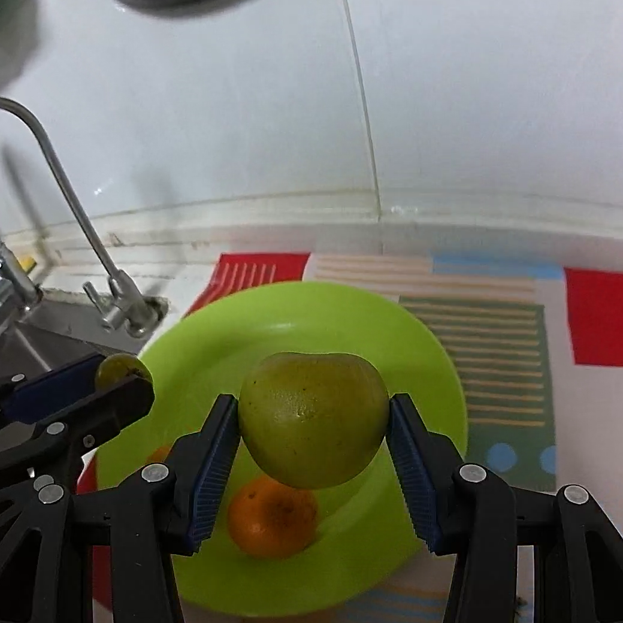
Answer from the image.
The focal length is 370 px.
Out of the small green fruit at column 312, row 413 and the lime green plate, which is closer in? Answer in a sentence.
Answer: The small green fruit is closer.
